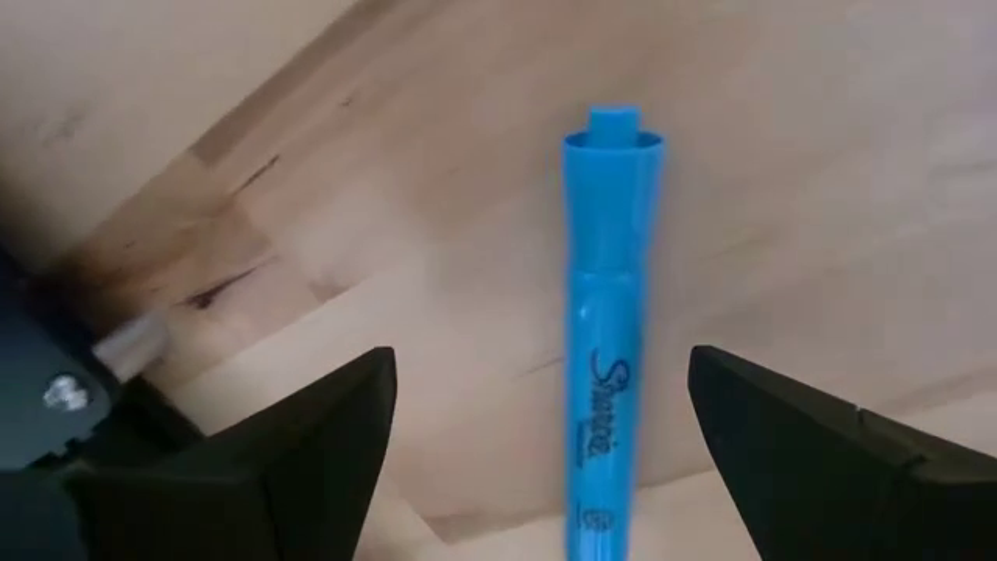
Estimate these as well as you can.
1. Give the end-effector-frame move to the blue marker at (x=611, y=312), all three parts. Roughly is fine. Use a full sentence.
I'd say 12 millimetres to the right, 16 millimetres up and 3 millimetres back.
